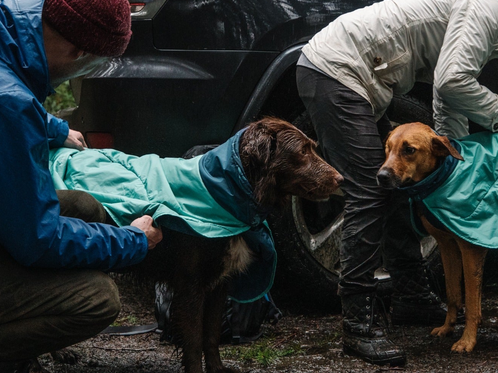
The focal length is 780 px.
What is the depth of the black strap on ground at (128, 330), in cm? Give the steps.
Edges: (101, 331), (156, 328)
Real size ≈ 30.6 cm
Size in the image = √((156 - 101)² + (331 - 328)²) = 55 px
Depth = focal length · real size / size in the image = 780 · 30.6 / 55 = 434.0 cm
